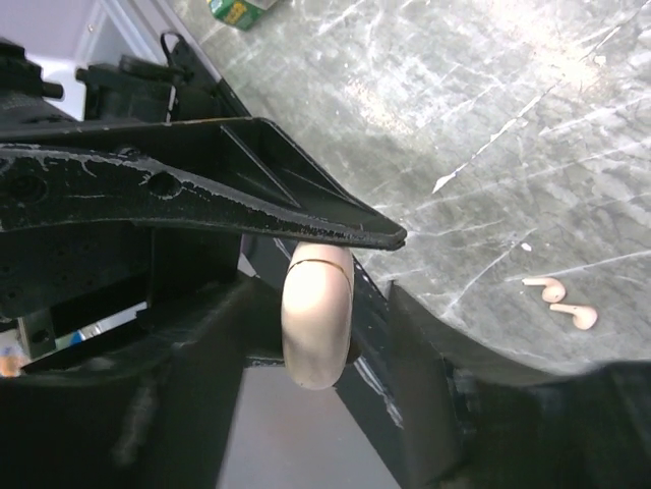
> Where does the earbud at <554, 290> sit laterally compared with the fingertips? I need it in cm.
Roughly 18cm to the right.
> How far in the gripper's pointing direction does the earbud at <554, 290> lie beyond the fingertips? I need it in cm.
Around 9cm forward.
